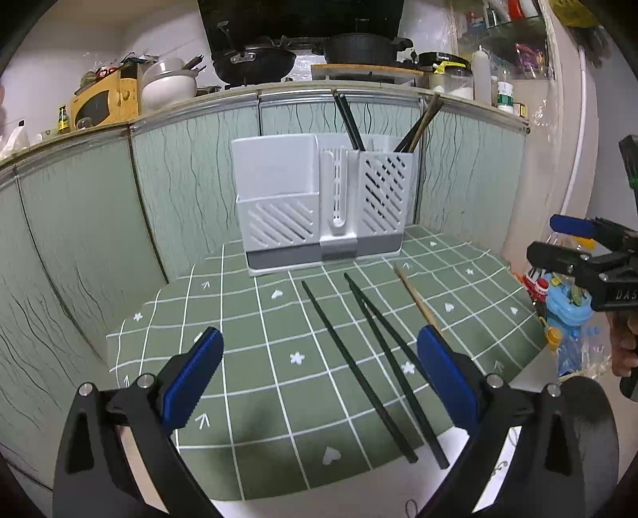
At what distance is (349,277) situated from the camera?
0.326 metres

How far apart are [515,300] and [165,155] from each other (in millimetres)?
905

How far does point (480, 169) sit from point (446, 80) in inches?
12.89

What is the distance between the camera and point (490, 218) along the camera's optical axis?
27.69 inches

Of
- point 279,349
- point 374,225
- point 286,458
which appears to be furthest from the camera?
point 374,225

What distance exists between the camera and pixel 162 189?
0.642m

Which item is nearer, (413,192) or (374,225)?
(374,225)

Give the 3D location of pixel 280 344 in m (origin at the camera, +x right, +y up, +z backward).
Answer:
(-0.039, -0.082, -0.237)

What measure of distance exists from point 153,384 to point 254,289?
256 mm

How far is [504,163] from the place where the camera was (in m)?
0.594

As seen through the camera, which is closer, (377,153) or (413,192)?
(377,153)

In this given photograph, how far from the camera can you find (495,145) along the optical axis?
56.6cm

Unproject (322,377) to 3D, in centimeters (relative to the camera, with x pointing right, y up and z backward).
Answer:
(0.3, -10.2, -20.5)

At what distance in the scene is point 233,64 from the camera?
0.596 metres

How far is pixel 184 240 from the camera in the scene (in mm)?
747

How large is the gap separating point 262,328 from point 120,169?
718mm

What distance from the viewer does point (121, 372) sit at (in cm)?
18.7

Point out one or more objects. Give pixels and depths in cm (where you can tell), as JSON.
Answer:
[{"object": "white slotted utensil holder", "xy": [323, 207], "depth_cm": 31.6}, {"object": "green checked mat", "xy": [247, 359], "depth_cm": 22.2}, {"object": "yellow appliance", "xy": [108, 100]}, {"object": "blue toy", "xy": [566, 307]}]
